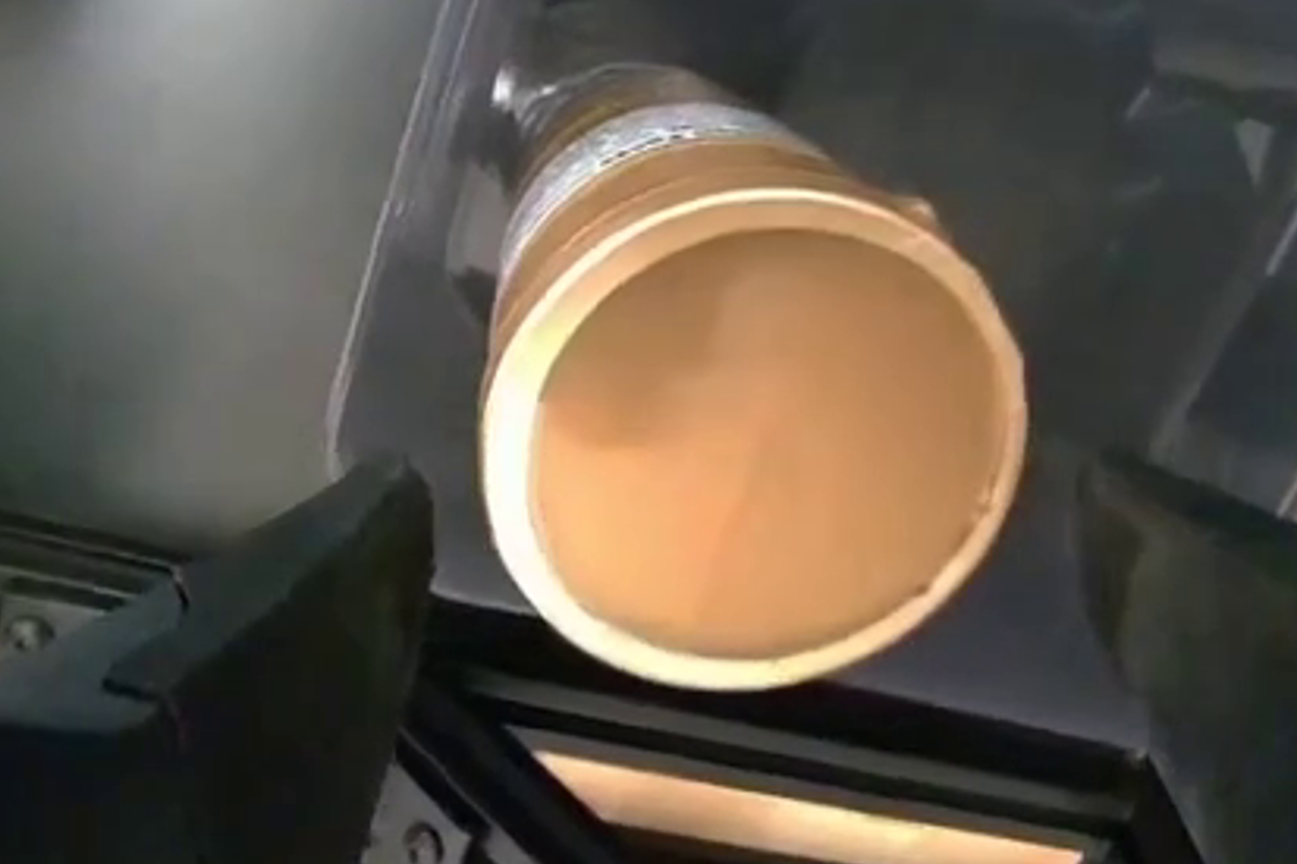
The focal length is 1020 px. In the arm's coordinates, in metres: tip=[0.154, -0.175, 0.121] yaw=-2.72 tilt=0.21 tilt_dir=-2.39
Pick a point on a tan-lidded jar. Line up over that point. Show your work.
Tan-lidded jar: at (739, 428)
Going straight down, the gripper lands at: (733, 482)
Gap right in the picture ≈ 0.001 m
Gap up in the picture ≈ 0.006 m
Picture right, in the arm's axes = (cos(yaw), sin(yaw)) = (cos(-2.72), sin(-2.72)) = (-0.912, -0.409)
Picture up, in the arm's axes = (-sin(yaw), cos(yaw)) = (0.409, -0.912)
Move = gap right × picture right + gap up × picture up = 0.001 × (-0.912, -0.409) + 0.006 × (0.409, -0.912) = (0.002, -0.006) m
Target = tip + move = (0.154, -0.175) + (0.002, -0.006) = (0.156, -0.181) m
Length of the move = √(0.002² + (-0.006)²) = 0.006 m
Lined up before the move (within 0.02 m)? 0.006 < 0.02, so yes
